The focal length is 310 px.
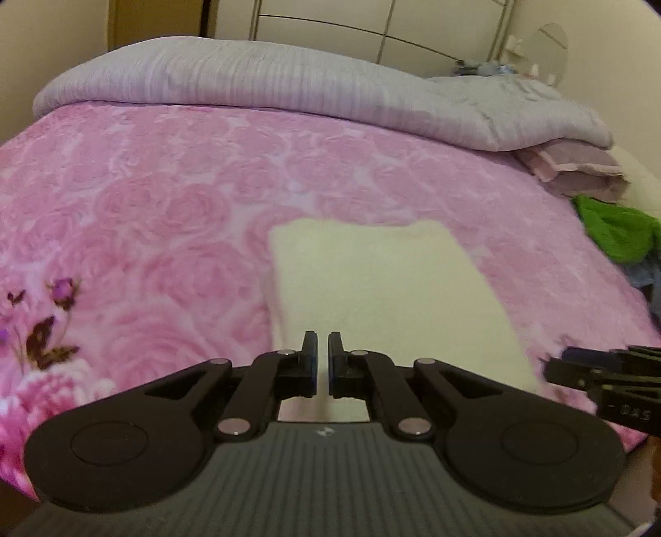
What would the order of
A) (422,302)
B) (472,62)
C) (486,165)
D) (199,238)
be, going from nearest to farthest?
(422,302), (199,238), (486,165), (472,62)

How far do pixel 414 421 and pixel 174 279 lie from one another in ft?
0.932

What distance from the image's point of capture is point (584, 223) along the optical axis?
676 millimetres

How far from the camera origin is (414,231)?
1.175 feet

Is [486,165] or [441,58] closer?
[486,165]

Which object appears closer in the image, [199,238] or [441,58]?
[199,238]

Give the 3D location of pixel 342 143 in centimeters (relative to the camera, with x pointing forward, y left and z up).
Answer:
(62.0, -3.8, 25.6)

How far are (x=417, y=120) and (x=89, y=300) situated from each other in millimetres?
799

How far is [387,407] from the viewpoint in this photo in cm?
6.6

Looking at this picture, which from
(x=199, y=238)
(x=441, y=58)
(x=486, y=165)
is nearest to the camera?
(x=199, y=238)

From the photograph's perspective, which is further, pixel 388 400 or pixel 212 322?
pixel 212 322

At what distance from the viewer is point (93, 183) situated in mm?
377

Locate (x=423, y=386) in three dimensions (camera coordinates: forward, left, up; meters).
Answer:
(0.082, -0.029, -0.036)

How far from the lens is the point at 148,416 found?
0.057 metres

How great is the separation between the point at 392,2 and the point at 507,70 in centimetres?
89.2

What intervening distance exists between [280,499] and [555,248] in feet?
2.282

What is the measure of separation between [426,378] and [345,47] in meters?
2.262

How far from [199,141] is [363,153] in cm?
33.2

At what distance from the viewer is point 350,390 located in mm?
98

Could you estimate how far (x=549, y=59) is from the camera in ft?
3.939

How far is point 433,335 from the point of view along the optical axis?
0.739ft

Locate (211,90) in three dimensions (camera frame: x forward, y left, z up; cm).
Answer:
(64.5, 28.0, 43.2)

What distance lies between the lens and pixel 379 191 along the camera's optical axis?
510 millimetres
